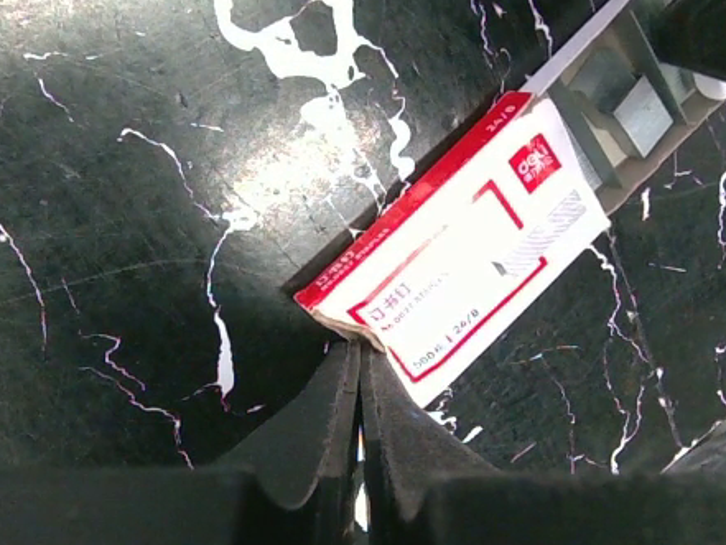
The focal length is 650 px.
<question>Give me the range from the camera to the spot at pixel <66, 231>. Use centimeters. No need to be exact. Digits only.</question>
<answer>12</answer>
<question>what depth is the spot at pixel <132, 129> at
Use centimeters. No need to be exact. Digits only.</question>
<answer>12</answer>
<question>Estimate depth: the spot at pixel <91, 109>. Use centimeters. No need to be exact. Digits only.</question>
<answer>12</answer>
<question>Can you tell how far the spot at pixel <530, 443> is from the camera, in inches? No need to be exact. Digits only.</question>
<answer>7</answer>
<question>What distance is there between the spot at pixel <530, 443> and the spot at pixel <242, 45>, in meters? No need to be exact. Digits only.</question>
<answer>0.13</answer>
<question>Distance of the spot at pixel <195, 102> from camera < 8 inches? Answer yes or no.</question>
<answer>yes</answer>
